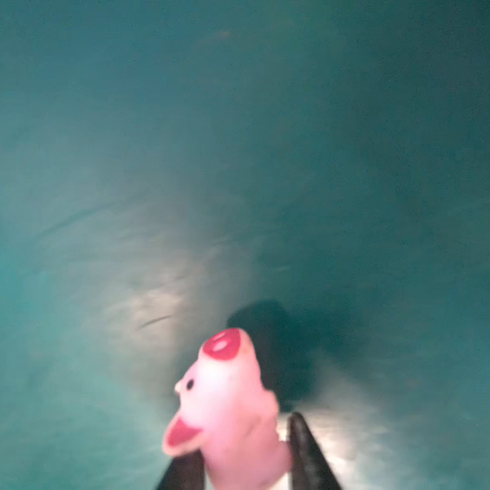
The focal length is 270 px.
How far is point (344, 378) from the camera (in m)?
0.100
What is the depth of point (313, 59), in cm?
8.6
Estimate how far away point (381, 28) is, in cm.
8.3
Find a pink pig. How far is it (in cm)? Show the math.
Position in the image: (223, 422)
Edges: (166, 430), (277, 402)
Size in the image = sqrt((277 - 166)^2 + (430 - 402)^2) = 114 px
Real size: about 3.2 cm
Distance = focal length * real size / size in the image = 270 * 3.2 / 114 = 7.6 cm
